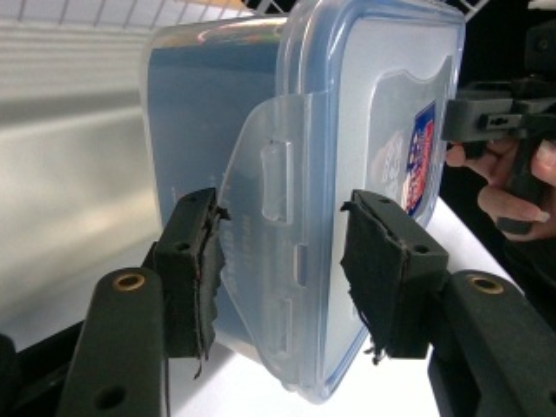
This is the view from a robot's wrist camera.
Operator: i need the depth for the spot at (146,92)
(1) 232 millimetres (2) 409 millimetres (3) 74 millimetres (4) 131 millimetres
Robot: (4)
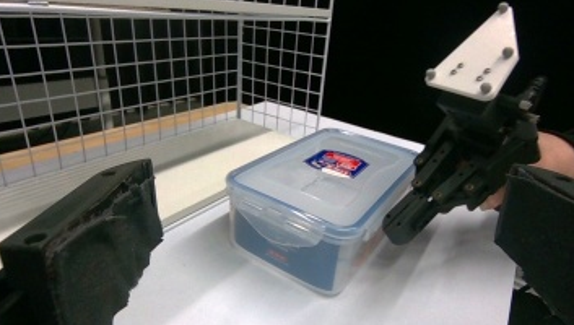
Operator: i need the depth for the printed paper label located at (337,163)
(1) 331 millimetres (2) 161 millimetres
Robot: (1)
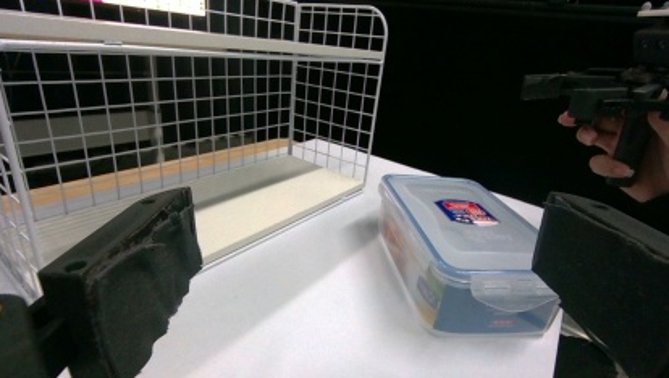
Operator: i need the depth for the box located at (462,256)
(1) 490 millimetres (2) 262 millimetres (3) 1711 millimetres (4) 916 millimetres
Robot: (2)
